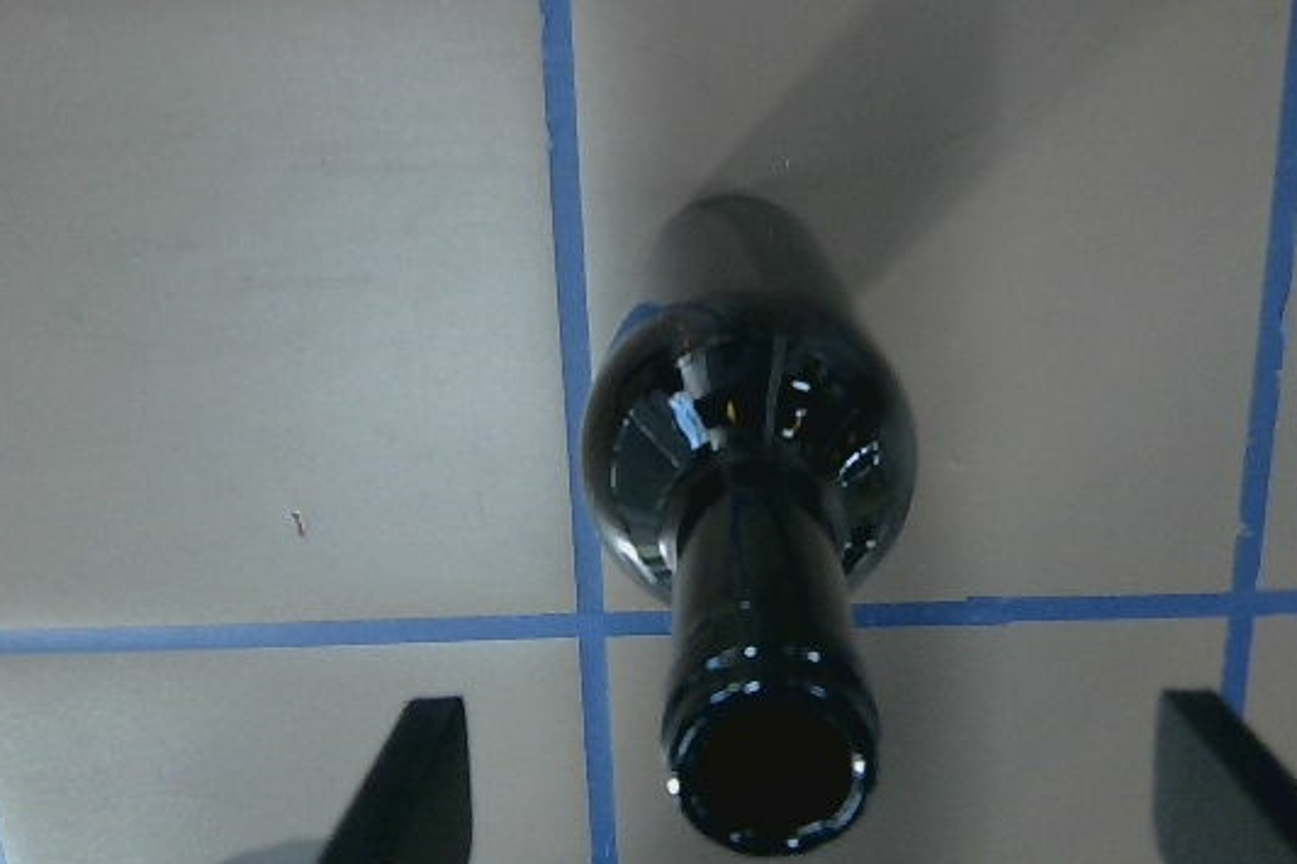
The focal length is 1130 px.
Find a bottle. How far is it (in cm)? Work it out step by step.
Location: (745, 434)
Endpoints: (621, 561), (912, 482)
Size in the image = √((912 - 621)² + (561 - 482)²) = 302 px
Actual size ≈ 6.4 cm
Depth = focal length · actual size / size in the image = 1130 · 6.4 / 302 = 23.9 cm
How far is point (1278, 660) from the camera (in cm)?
42.2
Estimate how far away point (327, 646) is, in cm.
41.6
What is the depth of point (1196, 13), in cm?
36.1
